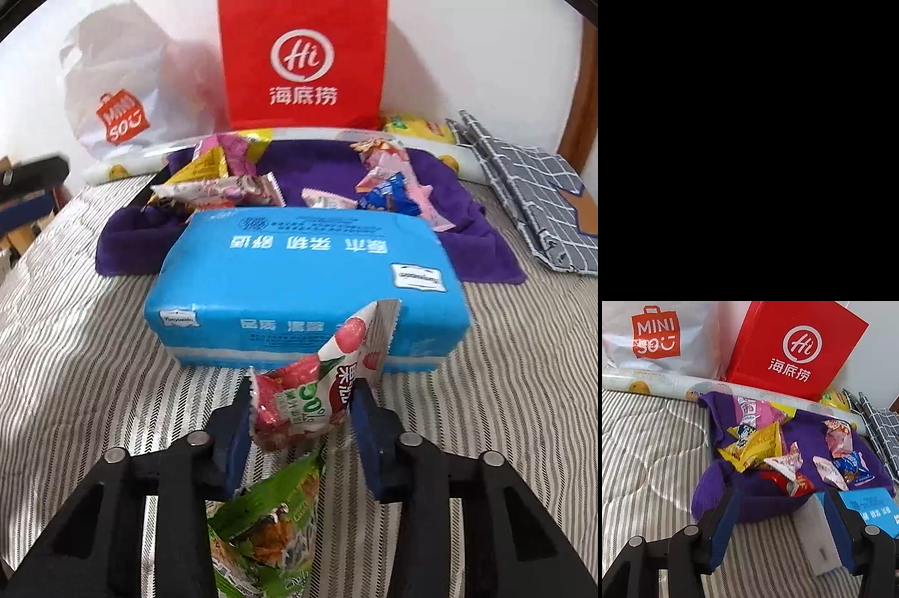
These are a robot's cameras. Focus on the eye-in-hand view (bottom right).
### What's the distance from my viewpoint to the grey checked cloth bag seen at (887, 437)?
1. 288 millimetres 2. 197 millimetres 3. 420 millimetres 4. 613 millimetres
3

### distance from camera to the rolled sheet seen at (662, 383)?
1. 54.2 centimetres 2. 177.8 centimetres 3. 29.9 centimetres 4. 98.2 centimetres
3

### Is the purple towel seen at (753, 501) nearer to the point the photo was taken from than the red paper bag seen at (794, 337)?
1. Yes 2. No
1

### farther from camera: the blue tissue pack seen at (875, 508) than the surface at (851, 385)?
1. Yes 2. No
2

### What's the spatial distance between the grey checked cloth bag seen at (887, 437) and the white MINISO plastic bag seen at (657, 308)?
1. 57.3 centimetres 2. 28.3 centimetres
1

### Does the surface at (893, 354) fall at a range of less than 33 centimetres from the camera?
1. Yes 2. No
2

